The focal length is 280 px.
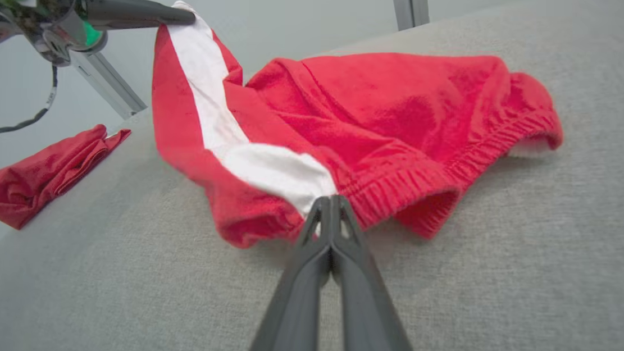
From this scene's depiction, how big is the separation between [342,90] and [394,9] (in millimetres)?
605

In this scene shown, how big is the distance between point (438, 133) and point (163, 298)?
0.712ft

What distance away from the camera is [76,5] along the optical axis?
0.20 m

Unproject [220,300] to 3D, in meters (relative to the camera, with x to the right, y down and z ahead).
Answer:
(-0.058, 0.080, 0.176)

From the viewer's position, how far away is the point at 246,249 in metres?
0.19

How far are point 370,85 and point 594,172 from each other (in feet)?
0.44

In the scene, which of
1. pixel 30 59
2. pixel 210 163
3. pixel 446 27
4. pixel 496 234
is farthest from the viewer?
pixel 30 59

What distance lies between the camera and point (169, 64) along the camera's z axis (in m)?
0.24

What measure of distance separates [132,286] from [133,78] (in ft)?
3.44

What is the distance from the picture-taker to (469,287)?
0.412ft

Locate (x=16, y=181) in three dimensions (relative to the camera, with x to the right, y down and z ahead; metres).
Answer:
(-0.405, 0.007, 0.372)

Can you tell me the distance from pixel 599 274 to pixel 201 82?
0.27 m

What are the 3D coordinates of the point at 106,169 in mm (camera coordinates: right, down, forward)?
(-287, -8, 391)

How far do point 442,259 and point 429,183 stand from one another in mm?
45

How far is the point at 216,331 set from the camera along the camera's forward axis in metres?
0.17

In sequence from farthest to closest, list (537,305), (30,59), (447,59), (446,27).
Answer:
(30,59) → (446,27) → (447,59) → (537,305)

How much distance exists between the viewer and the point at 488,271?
12.7 centimetres

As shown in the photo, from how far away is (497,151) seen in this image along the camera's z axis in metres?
0.14

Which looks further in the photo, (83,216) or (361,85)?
(83,216)

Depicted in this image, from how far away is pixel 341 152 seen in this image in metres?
0.16

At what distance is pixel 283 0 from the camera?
2.324ft

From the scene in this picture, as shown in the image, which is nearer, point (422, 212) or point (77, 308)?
point (422, 212)

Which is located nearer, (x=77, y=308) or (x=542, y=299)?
(x=542, y=299)
